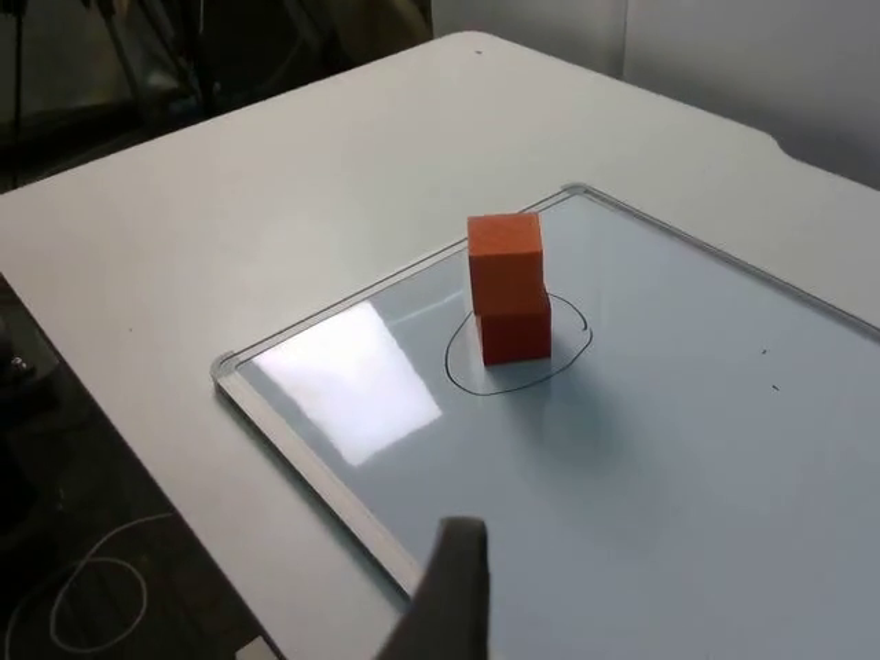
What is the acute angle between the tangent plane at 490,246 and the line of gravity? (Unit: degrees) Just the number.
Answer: 87
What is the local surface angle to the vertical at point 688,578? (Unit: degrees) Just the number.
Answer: 89
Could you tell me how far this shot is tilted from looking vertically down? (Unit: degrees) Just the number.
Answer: 52
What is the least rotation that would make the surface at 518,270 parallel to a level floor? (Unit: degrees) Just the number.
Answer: 90
